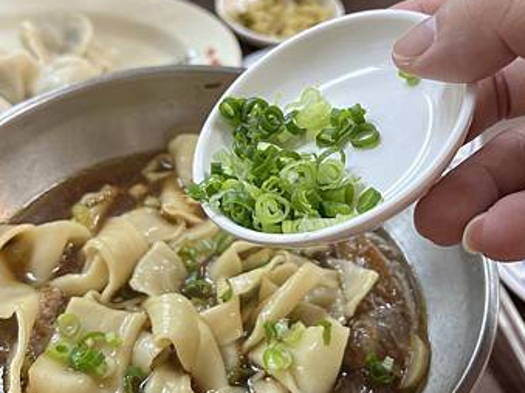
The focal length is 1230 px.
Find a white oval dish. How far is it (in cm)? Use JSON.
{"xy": [383, 99], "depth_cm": 46.4}
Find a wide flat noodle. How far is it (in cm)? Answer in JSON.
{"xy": [20, 299], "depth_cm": 47.5}
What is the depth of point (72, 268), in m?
0.505
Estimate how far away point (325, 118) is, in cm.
45.6
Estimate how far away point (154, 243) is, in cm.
50.9
